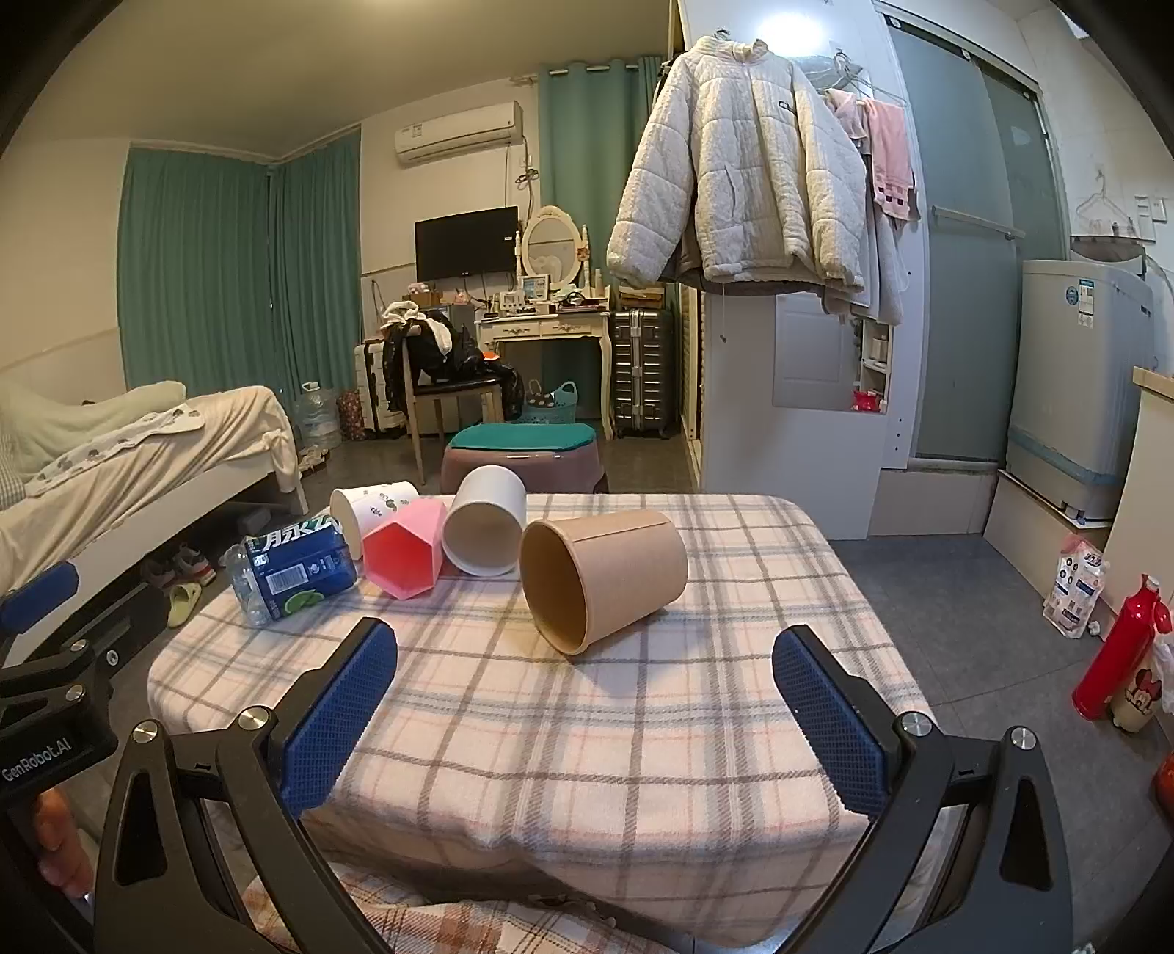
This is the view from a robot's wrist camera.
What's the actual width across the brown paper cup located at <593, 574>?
It measures about 2.9 in.
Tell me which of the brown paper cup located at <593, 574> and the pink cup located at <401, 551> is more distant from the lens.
The pink cup sits farther back.
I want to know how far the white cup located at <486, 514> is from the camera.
Maybe 14.2 in.
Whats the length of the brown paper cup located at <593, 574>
It comes to about 4.6 in.
